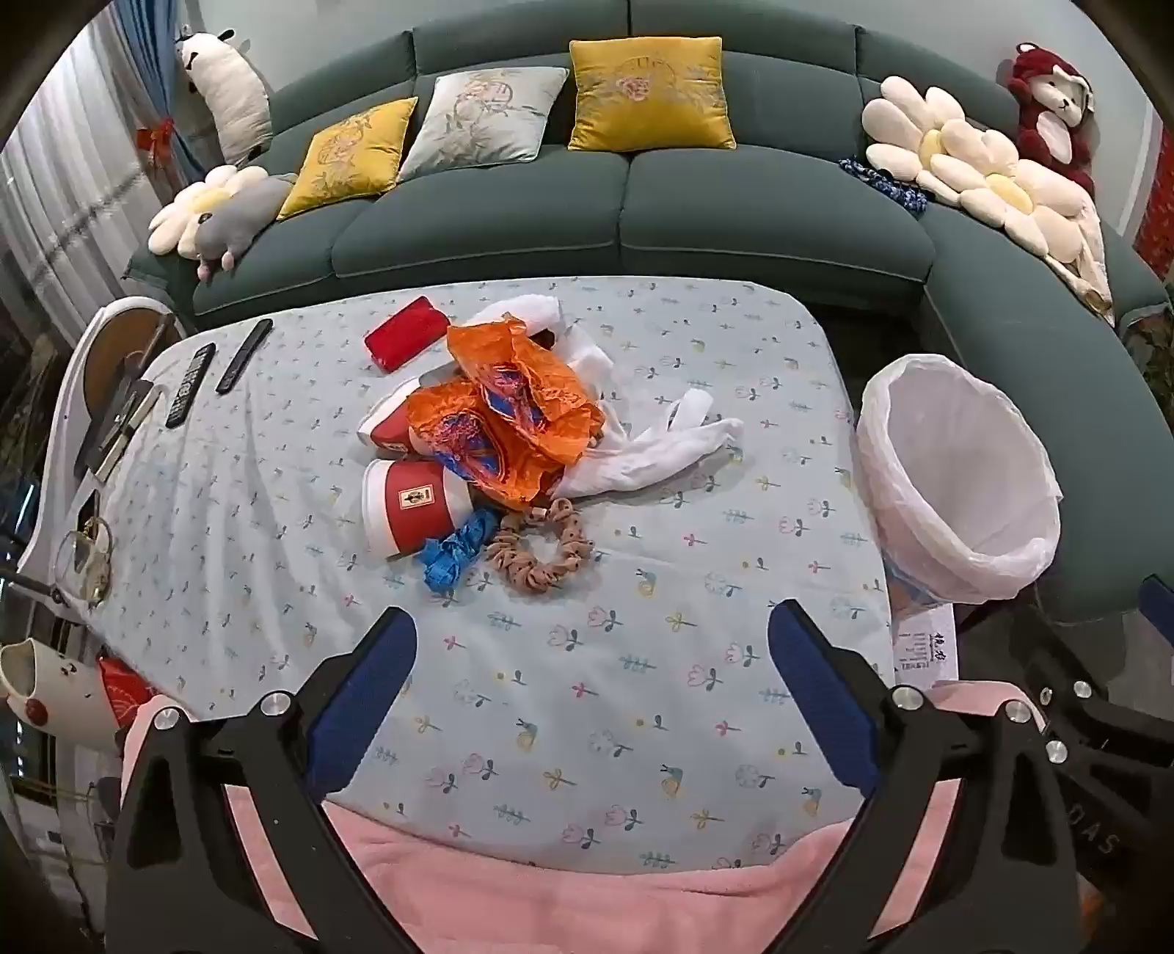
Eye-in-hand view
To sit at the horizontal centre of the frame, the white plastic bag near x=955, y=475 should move left.
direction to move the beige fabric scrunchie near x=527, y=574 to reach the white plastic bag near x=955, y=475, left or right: right
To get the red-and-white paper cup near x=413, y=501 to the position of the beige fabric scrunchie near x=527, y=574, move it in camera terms 9.0cm right, 4.9cm down and 1.7cm back.
